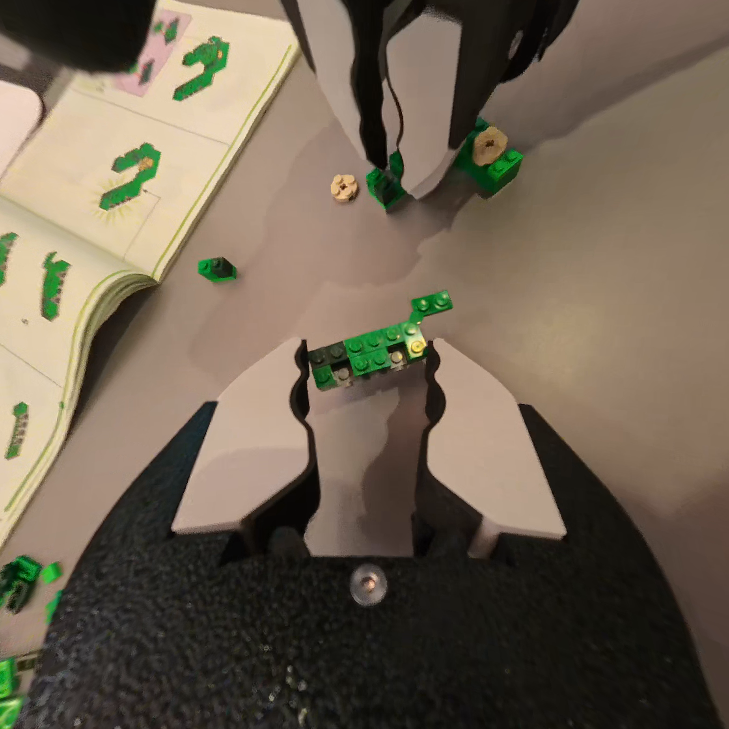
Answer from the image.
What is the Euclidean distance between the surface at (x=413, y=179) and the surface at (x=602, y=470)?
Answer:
about 15.8 cm
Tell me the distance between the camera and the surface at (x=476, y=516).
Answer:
about 6.4 cm
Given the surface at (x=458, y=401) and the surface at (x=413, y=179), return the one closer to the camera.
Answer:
the surface at (x=458, y=401)
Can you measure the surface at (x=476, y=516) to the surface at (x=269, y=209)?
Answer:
about 20.3 cm
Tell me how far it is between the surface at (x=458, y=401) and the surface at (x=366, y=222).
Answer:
about 13.3 cm
